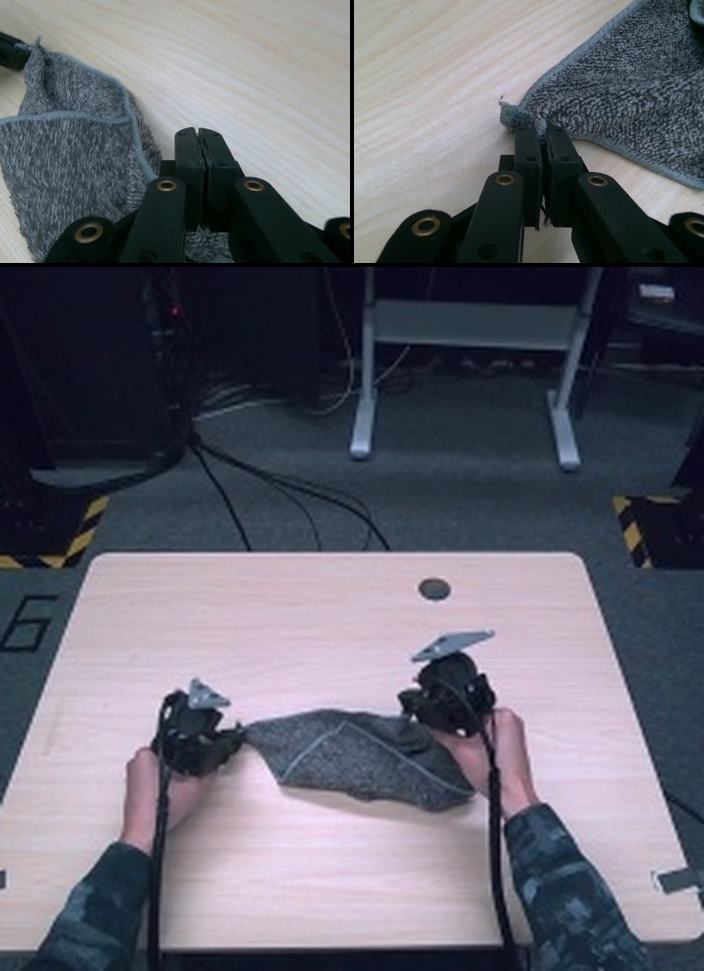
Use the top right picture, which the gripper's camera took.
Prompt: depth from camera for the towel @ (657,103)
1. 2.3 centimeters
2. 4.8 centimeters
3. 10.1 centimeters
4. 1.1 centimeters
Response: 3

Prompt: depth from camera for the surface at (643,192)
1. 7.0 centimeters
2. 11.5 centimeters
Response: 2

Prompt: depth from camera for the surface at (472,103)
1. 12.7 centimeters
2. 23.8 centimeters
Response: 1

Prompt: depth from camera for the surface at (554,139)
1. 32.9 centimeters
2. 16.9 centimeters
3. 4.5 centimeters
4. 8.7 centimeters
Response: 4

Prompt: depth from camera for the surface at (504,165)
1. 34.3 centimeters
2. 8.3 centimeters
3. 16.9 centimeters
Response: 2

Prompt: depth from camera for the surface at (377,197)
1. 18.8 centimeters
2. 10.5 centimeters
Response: 2

